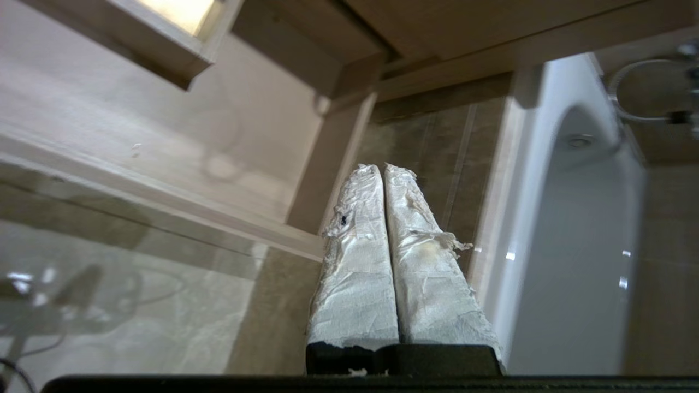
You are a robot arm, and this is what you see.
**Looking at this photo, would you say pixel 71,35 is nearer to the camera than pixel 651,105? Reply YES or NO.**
YES

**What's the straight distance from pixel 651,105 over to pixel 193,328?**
46.0 inches

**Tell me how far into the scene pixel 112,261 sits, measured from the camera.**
27.8 inches

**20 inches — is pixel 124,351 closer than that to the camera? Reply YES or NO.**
NO

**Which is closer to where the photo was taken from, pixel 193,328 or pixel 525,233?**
pixel 525,233

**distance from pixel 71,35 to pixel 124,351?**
23.9 inches

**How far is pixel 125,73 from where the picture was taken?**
19.4 inches

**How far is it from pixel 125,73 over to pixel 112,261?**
16.0 inches

